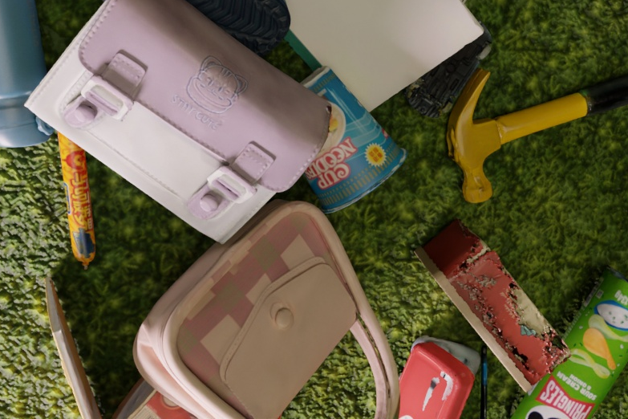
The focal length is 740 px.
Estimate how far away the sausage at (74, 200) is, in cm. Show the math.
Opposite edges: (69, 139), (86, 266)
Physical span: about 11.6 cm
Apparent span = sqrt((86 - 69)^2 + (266 - 139)^2) = 128 px
Depth = focal length * physical span / apparent span = 740 * 11.6 / 128 = 67.1 cm
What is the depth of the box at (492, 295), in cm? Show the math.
Opposite edges: (439, 232), (549, 372)
Physical span: about 18.0 cm
Apparent span = sqrt((549 - 439)^2 + (372 - 232)^2) = 178 px
Depth = focal length * physical span / apparent span = 740 * 18.0 / 178 = 74.8 cm
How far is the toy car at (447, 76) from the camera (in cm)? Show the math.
Opposite edges: (411, 107), (491, 37)
Physical span: about 10.4 cm
Apparent span = sqrt((491 - 411)^2 + (107 - 37)^2) = 106 px
Depth = focal length * physical span / apparent span = 740 * 10.4 / 106 = 72.6 cm
